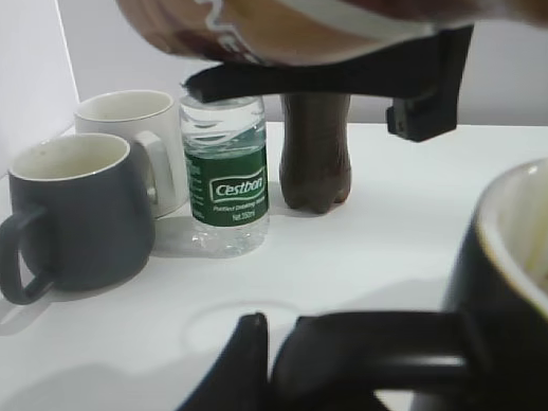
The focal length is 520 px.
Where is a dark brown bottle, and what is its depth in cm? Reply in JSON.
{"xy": [315, 152], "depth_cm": 40.4}
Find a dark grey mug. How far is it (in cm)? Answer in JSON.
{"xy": [72, 215], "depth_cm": 31.5}
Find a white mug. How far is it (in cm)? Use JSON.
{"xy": [164, 148], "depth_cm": 39.9}
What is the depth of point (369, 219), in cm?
41.7
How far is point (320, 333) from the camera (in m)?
0.09
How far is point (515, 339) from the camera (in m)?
0.07
